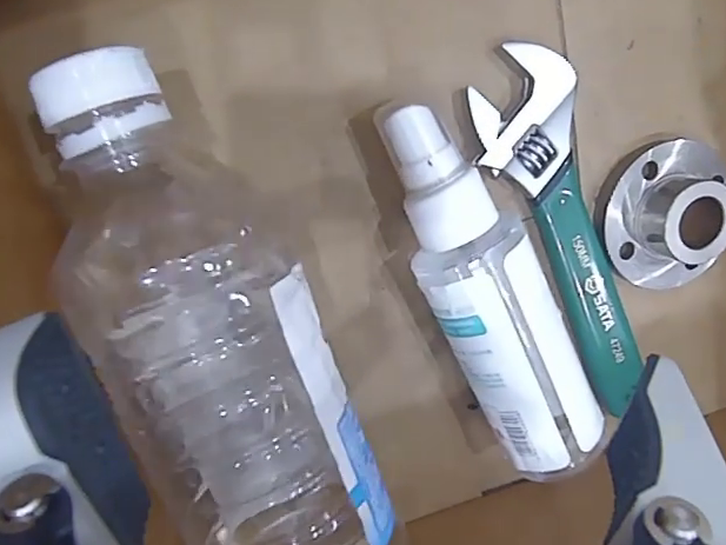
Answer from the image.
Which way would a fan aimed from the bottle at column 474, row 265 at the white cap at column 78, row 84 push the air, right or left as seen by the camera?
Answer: left
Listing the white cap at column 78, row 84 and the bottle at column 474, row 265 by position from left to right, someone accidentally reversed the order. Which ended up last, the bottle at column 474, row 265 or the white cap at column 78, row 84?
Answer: the white cap
